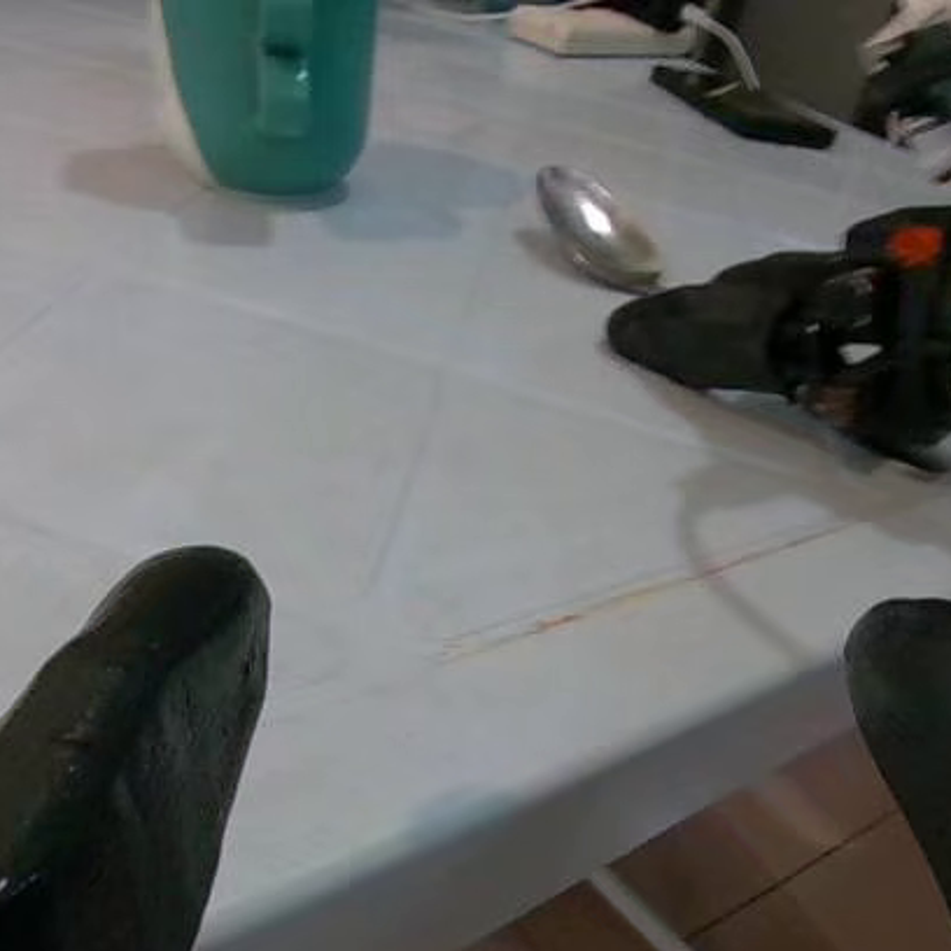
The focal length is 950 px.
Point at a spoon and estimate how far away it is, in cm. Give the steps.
Position in the image: (600, 227)
Edge pixels: (567, 255), (621, 210)
Apparent span = sqrt((621 - 567)**2 + (255 - 210)**2) = 70 px
Actual span ~ 2.6 cm
Distance from the camera = focal length * actual span / apparent span = 950 * 2.6 / 70 = 35.3 cm
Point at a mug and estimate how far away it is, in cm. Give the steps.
Position in the image: (269, 94)
Edge pixels: (168, 101), (369, 101)
Apparent span = 369 - 168 = 201 px
Actual span ~ 6.9 cm
Distance from the camera = focal length * actual span / apparent span = 950 * 6.9 / 201 = 32.6 cm
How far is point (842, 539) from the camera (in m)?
0.235
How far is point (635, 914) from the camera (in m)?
0.938
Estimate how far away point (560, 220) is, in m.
0.355
